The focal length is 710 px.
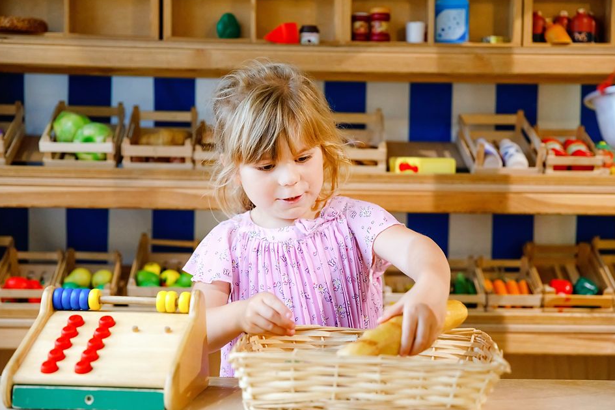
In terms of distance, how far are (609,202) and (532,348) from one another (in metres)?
0.53

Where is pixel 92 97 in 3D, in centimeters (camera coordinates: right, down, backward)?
(-81, -40, -269)

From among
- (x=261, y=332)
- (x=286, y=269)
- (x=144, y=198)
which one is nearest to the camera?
(x=261, y=332)

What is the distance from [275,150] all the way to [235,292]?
34 centimetres

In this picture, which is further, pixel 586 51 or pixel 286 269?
pixel 586 51

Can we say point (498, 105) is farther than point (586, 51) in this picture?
Yes

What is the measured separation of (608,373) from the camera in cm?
265

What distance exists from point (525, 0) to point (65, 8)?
1518 millimetres

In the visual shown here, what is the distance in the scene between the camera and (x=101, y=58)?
229 cm

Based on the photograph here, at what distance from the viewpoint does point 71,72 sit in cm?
260

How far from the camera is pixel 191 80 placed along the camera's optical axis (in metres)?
2.68

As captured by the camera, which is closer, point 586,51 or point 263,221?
point 263,221

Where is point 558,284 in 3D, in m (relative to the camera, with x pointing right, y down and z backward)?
(0.85, 0.27, -2.42)

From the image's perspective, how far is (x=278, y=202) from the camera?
1213 mm

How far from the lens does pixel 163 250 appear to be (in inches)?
107

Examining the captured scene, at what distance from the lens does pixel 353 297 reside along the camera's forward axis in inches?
53.4

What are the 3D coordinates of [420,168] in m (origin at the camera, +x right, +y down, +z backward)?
(0.37, -0.12, -2.36)

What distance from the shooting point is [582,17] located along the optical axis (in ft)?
7.97

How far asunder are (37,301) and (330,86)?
1294 mm

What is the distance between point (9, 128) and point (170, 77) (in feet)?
1.96

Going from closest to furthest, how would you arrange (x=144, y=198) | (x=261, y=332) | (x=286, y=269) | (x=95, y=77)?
1. (x=261, y=332)
2. (x=286, y=269)
3. (x=144, y=198)
4. (x=95, y=77)

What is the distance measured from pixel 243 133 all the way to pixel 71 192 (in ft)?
4.13

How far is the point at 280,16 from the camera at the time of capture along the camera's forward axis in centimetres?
256
